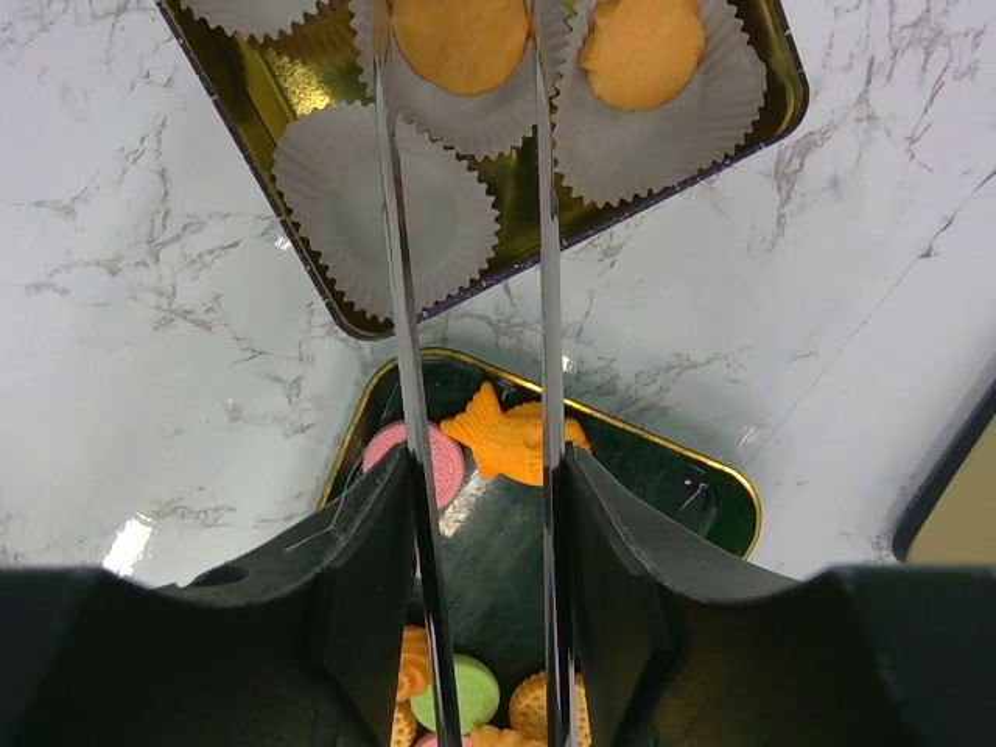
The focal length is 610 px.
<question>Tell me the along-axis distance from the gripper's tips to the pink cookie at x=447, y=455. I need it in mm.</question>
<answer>64</answer>
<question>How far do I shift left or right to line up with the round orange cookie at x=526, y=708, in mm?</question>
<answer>17 to the right</answer>
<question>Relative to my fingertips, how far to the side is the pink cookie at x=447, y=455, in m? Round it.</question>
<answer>0.02 to the left</answer>
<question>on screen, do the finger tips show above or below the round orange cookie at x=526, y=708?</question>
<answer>above</answer>
